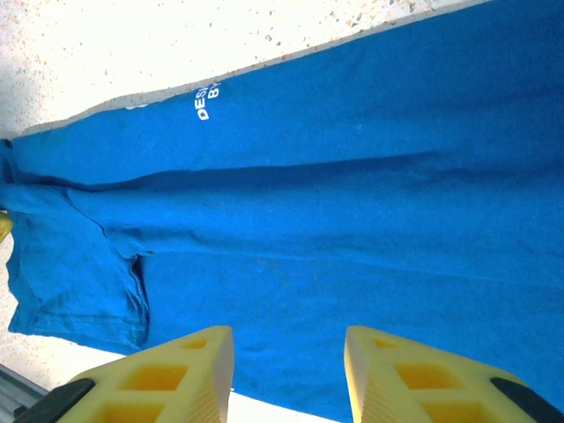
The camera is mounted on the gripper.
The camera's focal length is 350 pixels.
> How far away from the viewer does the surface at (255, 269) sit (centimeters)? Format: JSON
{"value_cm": 22.1}
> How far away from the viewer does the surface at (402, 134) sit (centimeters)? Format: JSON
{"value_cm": 16.0}
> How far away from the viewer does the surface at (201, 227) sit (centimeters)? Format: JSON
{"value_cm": 23.2}
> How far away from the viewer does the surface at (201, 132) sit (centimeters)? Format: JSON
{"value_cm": 21.8}
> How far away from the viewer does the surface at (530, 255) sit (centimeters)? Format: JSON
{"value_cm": 14.4}
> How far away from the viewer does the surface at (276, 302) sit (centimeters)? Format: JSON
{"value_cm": 21.7}
